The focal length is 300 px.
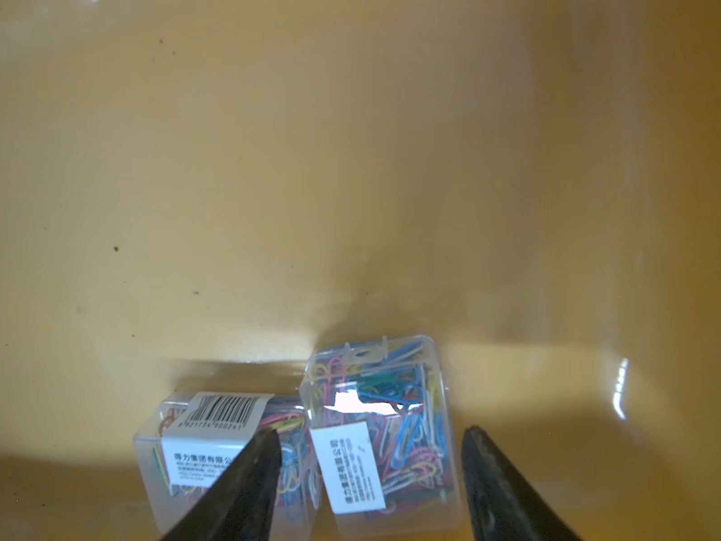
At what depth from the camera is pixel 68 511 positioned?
0.17m

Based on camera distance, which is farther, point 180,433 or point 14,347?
point 14,347

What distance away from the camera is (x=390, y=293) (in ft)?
0.40

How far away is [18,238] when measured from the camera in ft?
0.45

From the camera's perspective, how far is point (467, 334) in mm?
120

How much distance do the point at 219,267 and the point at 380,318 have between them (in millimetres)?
69

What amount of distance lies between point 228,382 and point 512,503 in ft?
0.39

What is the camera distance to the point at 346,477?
0.11 metres

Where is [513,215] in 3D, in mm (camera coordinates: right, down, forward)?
(56, -19, 109)

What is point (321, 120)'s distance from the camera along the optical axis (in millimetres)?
110

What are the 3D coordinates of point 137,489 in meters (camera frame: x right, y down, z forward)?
(-0.113, 0.104, 0.158)

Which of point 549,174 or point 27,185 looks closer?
point 549,174

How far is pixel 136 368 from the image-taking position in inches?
5.59

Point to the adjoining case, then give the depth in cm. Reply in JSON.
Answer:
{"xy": [199, 450], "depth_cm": 11.5}

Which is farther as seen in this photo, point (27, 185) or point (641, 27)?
point (27, 185)

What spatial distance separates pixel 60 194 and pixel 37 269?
3.6cm

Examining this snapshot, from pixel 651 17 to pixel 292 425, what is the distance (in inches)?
6.62

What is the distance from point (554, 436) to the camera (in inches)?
4.91
